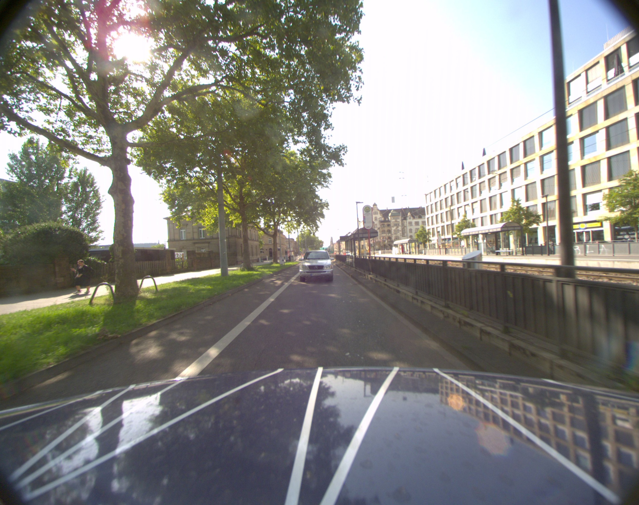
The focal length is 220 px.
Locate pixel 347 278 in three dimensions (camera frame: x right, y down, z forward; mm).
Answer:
(1658, 1491, 14099)

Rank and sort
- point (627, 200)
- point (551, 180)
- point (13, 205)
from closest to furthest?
point (627, 200), point (13, 205), point (551, 180)

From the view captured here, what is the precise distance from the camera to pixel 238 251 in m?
42.8

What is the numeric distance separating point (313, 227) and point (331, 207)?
7633 mm

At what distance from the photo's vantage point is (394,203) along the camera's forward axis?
16688 millimetres

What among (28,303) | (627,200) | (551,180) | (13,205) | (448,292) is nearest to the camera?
(448,292)

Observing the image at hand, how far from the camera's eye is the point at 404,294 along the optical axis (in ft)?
22.1

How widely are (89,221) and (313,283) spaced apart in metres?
30.5

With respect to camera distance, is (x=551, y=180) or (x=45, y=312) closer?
(x=45, y=312)

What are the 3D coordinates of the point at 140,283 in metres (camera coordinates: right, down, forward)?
(-7.29, 1.16, 9.10)

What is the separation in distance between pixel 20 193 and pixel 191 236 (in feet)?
67.6

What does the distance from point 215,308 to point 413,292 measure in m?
6.07

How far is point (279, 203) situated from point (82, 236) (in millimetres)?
16351

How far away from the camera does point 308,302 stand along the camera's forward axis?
750 centimetres

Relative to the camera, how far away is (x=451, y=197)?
59.9 metres

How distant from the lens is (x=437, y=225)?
222 feet

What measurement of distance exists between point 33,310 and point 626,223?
1641 inches

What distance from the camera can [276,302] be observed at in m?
7.93

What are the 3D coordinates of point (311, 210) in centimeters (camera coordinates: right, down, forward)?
(-135, -655, 3322)

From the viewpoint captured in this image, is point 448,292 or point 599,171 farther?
point 599,171

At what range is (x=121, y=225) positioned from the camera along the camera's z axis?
7.91 meters

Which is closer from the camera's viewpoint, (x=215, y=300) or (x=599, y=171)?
(x=215, y=300)

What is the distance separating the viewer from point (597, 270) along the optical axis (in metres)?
10.7
